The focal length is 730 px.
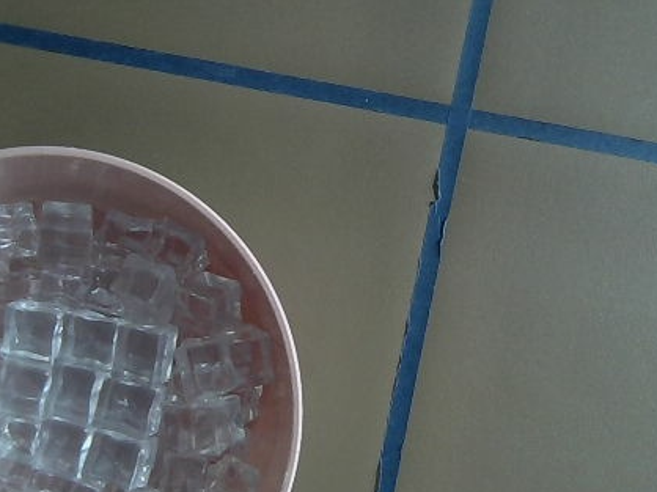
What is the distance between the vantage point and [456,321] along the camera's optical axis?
363 millimetres

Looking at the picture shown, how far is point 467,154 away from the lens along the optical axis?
370 millimetres

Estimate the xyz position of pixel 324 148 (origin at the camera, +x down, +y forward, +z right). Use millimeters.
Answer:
(-49, 373, -2)

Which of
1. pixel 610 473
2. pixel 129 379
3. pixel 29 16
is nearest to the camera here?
pixel 129 379

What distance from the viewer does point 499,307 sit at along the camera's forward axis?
36.3 centimetres

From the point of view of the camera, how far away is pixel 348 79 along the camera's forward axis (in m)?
0.376

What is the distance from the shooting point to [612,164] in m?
0.367

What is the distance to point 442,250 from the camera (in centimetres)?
36.7

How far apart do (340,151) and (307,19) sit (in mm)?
70

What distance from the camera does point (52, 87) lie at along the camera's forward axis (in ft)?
1.253

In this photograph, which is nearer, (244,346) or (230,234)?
(230,234)

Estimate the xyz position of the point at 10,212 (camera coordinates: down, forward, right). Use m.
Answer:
(-0.014, 0.320, -0.139)

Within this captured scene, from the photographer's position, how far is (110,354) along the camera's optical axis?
0.314m

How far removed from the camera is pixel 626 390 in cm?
35.7

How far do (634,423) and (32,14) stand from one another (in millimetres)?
371

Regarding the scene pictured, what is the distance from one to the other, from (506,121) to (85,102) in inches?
8.48

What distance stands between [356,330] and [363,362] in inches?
0.64

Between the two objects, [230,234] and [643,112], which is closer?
[230,234]

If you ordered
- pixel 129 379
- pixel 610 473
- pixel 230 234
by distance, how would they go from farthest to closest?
pixel 610 473 → pixel 129 379 → pixel 230 234

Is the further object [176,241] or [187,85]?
[187,85]

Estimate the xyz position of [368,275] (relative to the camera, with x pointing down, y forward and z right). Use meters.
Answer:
(0.015, 0.367, 0.020)

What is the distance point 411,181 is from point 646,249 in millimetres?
122
